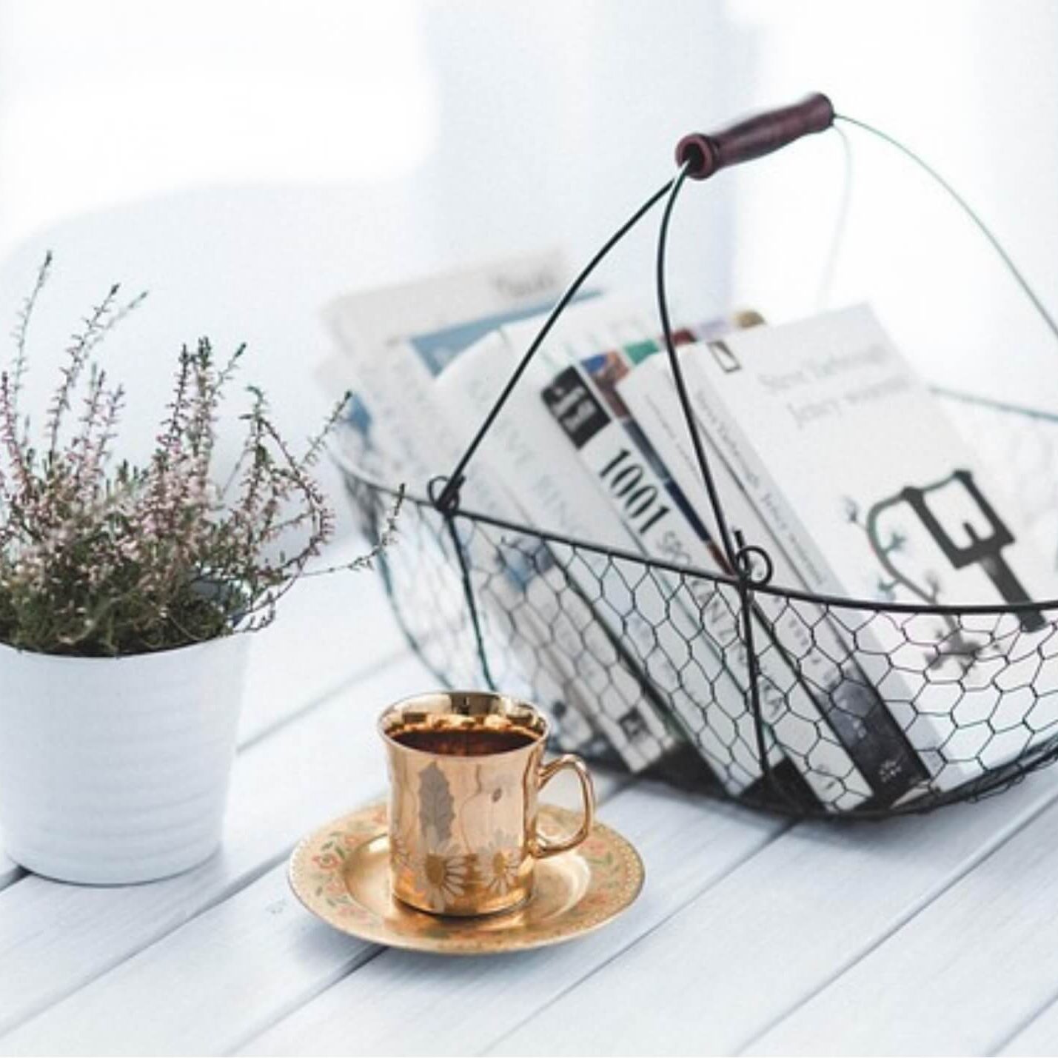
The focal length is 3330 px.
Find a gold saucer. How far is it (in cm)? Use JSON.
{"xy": [543, 919], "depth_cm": 109.1}
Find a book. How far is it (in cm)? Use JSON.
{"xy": [508, 559], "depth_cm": 122.0}
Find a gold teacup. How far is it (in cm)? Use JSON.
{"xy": [470, 801], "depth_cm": 107.6}
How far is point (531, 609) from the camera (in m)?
1.216
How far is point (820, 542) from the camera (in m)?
1.148
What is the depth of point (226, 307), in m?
1.436
